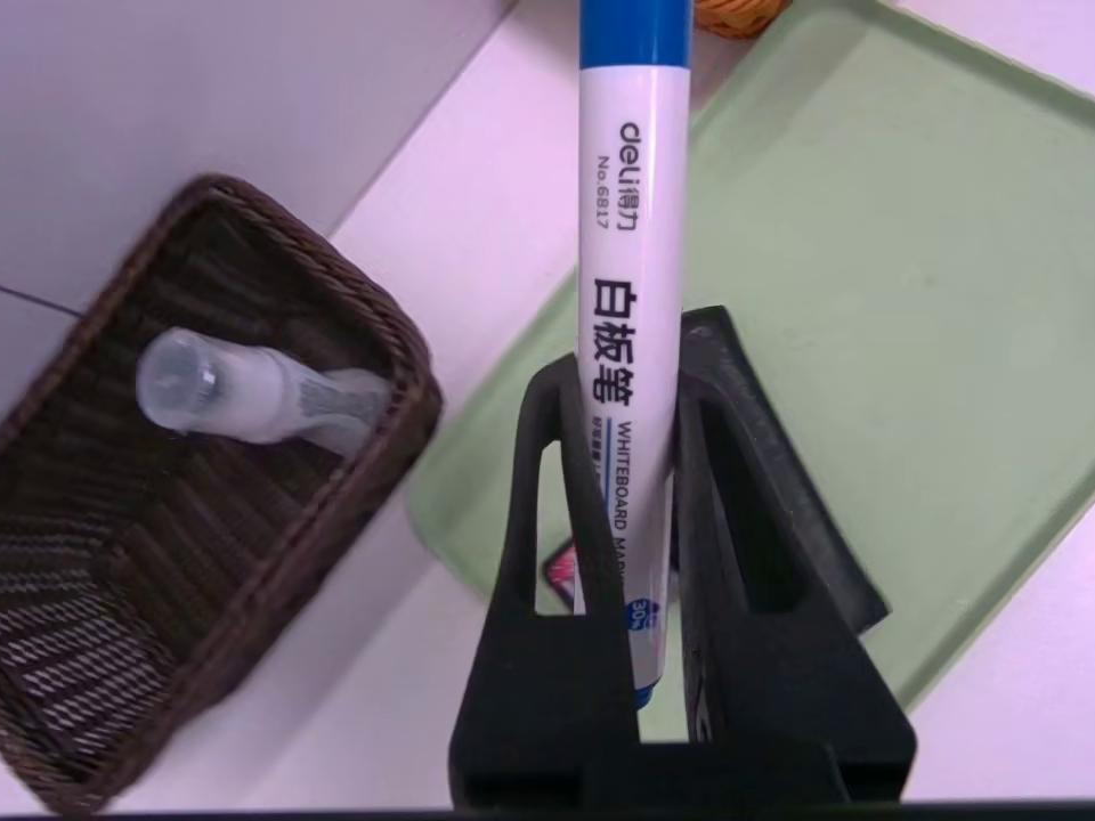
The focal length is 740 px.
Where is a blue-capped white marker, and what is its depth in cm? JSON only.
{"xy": [626, 328], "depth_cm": 11.9}
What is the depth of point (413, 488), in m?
0.425
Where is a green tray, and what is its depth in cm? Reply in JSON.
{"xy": [991, 263], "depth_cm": 35.4}
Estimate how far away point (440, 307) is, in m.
0.460
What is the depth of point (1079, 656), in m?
0.313
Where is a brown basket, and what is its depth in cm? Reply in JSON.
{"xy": [135, 545], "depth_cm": 47.6}
